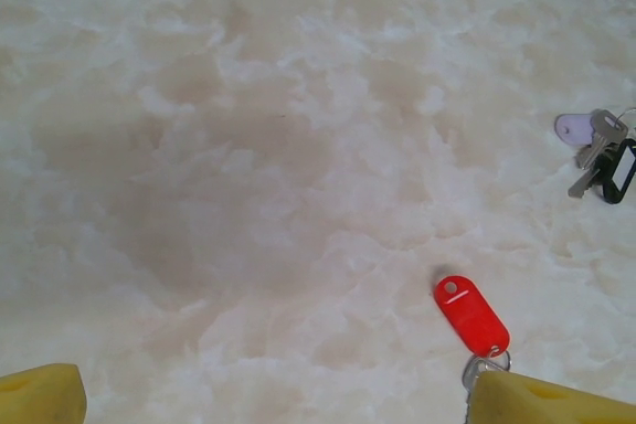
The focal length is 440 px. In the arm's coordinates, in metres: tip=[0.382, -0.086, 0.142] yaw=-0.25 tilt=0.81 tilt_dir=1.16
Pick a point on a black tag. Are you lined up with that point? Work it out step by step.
Black tag: pixel (612, 192)
Where the gripper would land, going straight down: (234, 387)
Gap right in the picture ≈ 0.234 m
Gap up in the picture ≈ 0.119 m
Picture right, in the arm's axes = (cos(yaw), sin(yaw)) = (cos(-0.25), sin(-0.25)) = (0.969, -0.247)
Picture up, in the arm's axes = (-sin(yaw), cos(yaw)) = (0.247, 0.969)
Move = gap right × picture right + gap up × picture up = 0.234 × (0.969, -0.247) + 0.119 × (0.247, 0.969) = (0.256, 0.058) m
New position = tip + move = (0.382, -0.086) + (0.256, 0.058) = (0.638, -0.028) m
Distance to move = √(0.256² + 0.058²) = 0.262 m
Lined up (within 0.02 m)? 0.262 ≥ 0.02, so no
